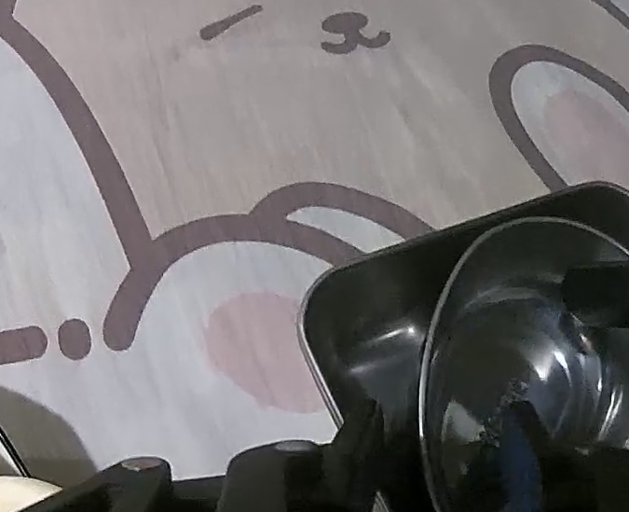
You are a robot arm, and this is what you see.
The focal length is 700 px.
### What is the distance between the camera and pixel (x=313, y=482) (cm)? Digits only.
10.1

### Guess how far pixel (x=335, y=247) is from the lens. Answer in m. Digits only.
0.267

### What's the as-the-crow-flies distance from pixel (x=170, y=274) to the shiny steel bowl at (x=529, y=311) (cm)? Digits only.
12.9

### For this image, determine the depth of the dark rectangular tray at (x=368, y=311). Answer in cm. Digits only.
19.8

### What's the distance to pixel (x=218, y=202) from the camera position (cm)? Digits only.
27.1

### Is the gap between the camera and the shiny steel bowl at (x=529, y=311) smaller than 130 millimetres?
no

